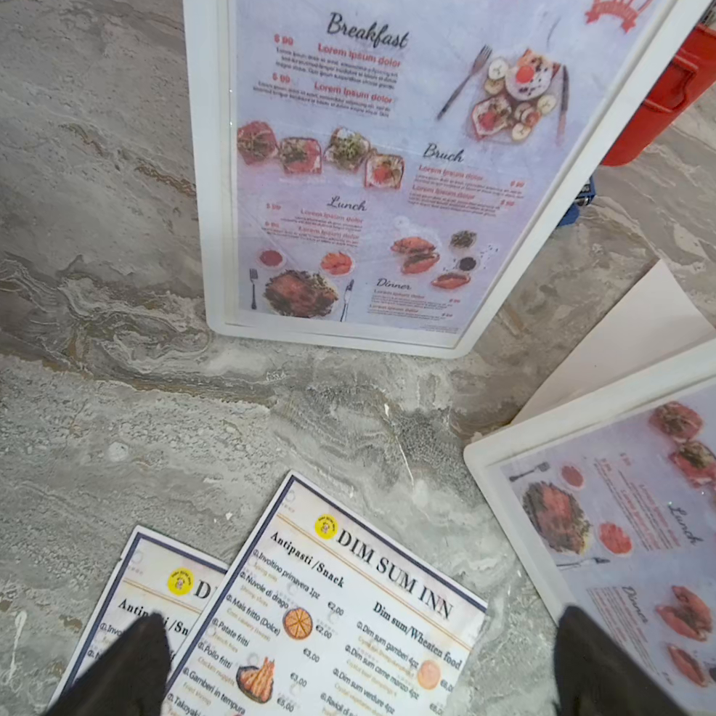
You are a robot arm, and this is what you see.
The lateral offset of the Dim Sum Inn sheet near (325, 651) from the gripper fingertips is 1.8 centimetres left.
The lateral offset of the pinkish SPECIAL MENU sheet near (437, 46) from the gripper fingertips is 2.6 centimetres right.
Only counting the approach direction, the Dim Sum Inn sheet near (325, 651) is forward of the fingertip plane by 10.5 centimetres.
Aligning the fingers with the Dim Sum Inn sheet near (325, 651), as seen in the wrist camera, takes a vertical move of 16.4 centimetres down.
